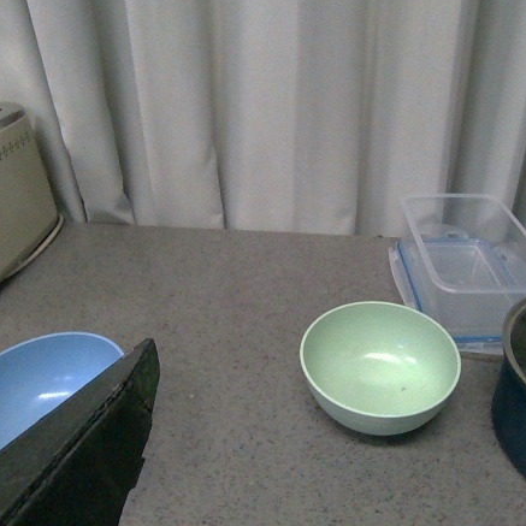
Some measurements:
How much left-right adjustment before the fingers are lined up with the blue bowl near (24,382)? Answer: 9.9 inches left.
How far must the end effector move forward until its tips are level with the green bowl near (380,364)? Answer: 10.1 inches.
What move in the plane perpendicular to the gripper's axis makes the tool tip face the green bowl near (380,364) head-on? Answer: 2.4 inches right, 10.0 inches down.
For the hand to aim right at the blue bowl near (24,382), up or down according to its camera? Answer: Down.
